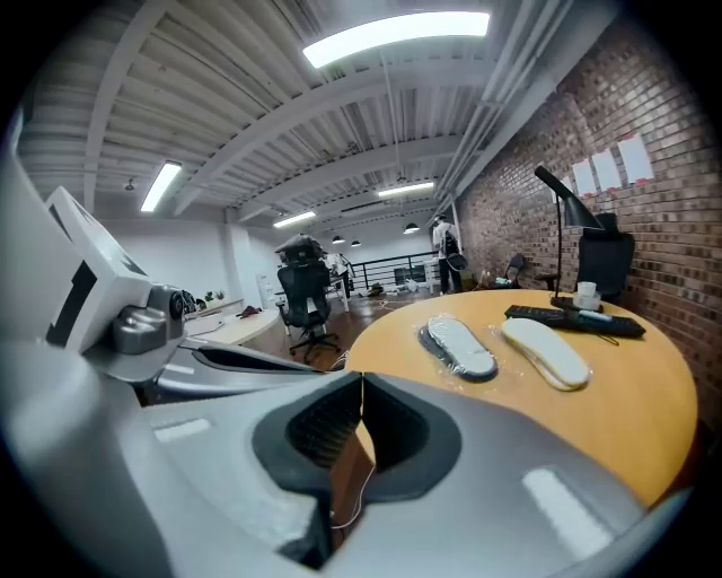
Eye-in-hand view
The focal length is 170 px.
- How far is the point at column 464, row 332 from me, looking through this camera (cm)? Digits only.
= 39
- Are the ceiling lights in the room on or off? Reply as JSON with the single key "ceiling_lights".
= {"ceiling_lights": "on"}
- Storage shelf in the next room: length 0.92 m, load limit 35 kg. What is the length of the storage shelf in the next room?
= The storage shelf in the next room is 0.92 m long.
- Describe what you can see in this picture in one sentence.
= A gripper is in front of a round wooden table holding slipper-like items, a keyboard, a cup and a black lamp, in an office with a brick wall, office chairs and a person standing in the background.
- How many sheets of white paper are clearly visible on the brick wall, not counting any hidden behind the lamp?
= Three sheets
